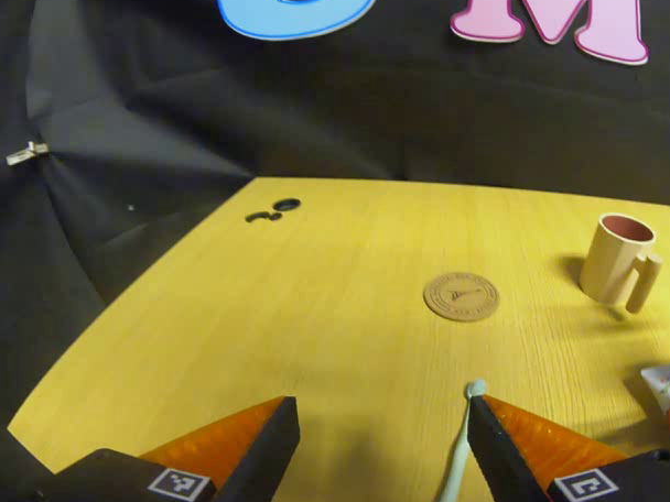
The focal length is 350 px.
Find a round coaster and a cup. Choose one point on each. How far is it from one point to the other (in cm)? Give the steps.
Round coaster: at (461, 295), depth ~ 39.5 cm
Cup: at (618, 261), depth ~ 33.8 cm
Difference across the image ~ 18.4 cm
Depth difference = 39.5 - 33.8 = 5.7 cm
Total distance = sqrt(difference across the image**2 + depth difference**2) = sqrt(18.4**2 + 5.7**2) = 19.3 cm
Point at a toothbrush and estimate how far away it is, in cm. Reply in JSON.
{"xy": [453, 465], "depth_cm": 21.3}
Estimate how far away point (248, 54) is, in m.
0.509
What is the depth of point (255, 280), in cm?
42.3
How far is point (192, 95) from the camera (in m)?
0.554
